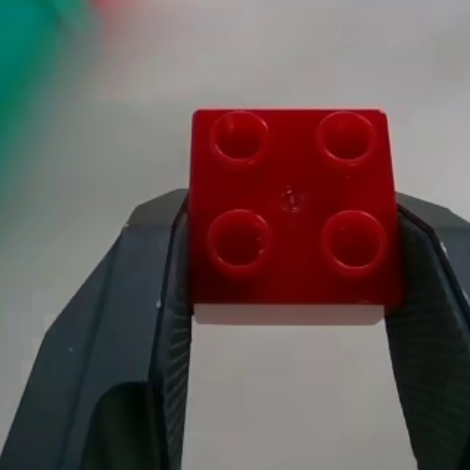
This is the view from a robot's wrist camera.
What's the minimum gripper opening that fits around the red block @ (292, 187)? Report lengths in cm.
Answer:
3.2
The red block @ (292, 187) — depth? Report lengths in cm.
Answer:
9.1
